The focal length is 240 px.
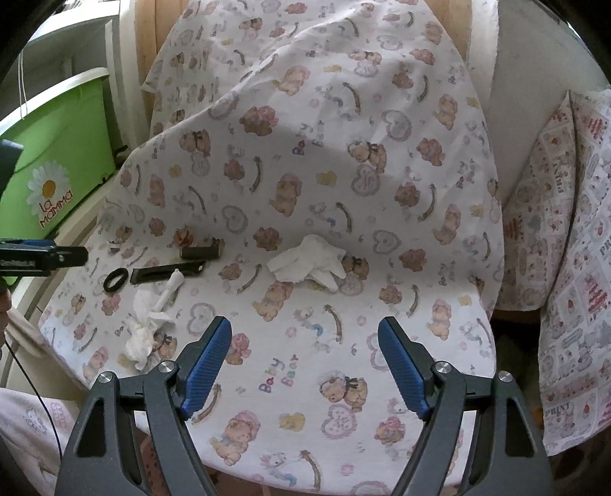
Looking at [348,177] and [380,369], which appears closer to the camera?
[380,369]

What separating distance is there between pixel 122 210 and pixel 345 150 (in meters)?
0.33

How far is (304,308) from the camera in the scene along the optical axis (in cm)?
21.4

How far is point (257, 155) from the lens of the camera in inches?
7.69

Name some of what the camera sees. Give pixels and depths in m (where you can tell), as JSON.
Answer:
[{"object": "crumpled white tissue", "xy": [309, 263], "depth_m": 0.233}, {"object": "twisted tissue scrap", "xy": [149, 324], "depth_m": 0.177}, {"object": "patterned cushion", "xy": [565, 229]}]

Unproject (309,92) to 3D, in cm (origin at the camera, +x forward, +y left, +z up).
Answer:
(18.0, -0.4, 15.3)

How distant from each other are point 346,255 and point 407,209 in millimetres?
85

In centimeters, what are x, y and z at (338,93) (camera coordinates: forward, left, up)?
(18.2, -3.2, 15.5)

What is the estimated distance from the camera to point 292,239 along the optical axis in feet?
0.85

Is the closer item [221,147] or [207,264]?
[221,147]

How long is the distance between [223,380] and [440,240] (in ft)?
0.80

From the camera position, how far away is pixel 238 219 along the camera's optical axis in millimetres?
255

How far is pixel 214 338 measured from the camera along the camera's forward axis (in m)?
0.09

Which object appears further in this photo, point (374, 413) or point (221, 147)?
point (221, 147)

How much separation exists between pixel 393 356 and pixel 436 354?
128mm

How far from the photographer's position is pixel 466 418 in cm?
12.9

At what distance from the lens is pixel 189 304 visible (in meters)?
0.21

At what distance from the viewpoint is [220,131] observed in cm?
18.5
